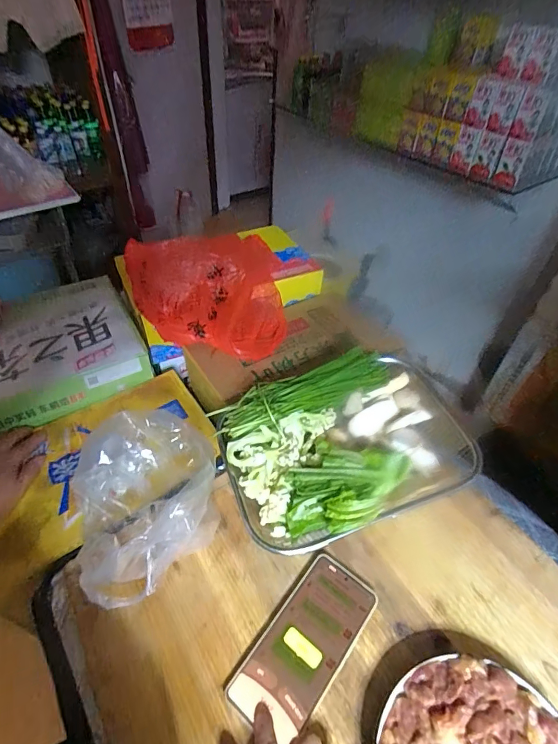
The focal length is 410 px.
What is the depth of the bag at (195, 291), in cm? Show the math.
Endpoints: (134, 298), (280, 298)
Real span ≈ 24.4 cm
Span in the image = 280 − 134 = 146 px
Depth = focal length × real span / span in the image = 410 × 24.4 / 146 = 68.5 cm
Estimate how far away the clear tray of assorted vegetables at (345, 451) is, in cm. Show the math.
Endpoints: (236, 502), (449, 408)
Real span ≈ 29.9 cm
Span in the image = √((449 − 236)² + (502 − 408)²) = 233 px
Depth = focal length × real span / span in the image = 410 × 29.9 / 233 = 52.6 cm
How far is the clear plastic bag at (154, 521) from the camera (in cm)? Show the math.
Endpoints: (137, 411), (137, 603)
Real span ≈ 22.2 cm
Span in the image = 603 − 411 = 192 px
Depth = focal length × real span / span in the image = 410 × 22.2 / 192 = 47.4 cm
